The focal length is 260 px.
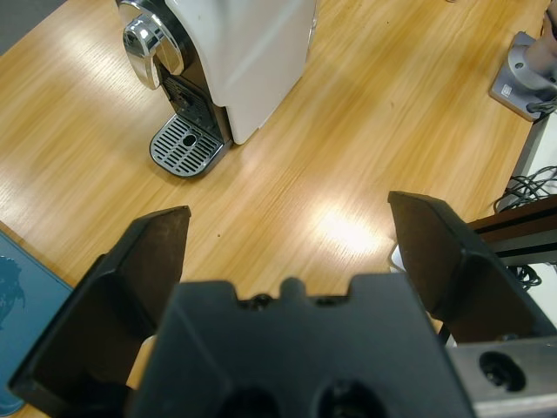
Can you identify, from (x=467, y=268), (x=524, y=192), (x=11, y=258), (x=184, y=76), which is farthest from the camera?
(x=524, y=192)

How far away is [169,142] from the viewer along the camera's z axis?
0.356m

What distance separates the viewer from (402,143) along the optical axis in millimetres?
414

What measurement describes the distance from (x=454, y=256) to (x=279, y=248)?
0.293m

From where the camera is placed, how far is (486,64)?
1.522 feet

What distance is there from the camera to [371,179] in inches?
15.58

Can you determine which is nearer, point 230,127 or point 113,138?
point 230,127

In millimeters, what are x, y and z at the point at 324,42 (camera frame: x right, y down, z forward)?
(69, -317, 445)

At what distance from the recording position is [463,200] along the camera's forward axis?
0.400 meters

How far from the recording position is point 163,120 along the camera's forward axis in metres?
0.391

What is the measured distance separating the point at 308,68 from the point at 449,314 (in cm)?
45.4

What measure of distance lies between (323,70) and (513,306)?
0.465 metres

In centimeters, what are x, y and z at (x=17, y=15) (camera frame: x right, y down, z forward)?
(-171.4, -135.2, 150.9)

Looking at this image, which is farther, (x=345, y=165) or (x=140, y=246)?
(x=345, y=165)

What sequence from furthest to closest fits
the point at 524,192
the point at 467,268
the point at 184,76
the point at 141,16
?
the point at 524,192, the point at 184,76, the point at 141,16, the point at 467,268

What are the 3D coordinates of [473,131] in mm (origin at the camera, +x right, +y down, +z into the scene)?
(316, -158, 429)

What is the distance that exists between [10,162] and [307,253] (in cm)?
44.5

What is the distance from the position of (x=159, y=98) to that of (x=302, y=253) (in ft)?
1.058

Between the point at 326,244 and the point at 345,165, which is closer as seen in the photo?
the point at 326,244

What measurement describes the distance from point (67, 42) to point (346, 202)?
52.1 cm

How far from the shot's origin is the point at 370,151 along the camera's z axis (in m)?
0.406

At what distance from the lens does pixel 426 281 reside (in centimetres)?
9.1

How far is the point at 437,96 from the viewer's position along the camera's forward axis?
439 millimetres
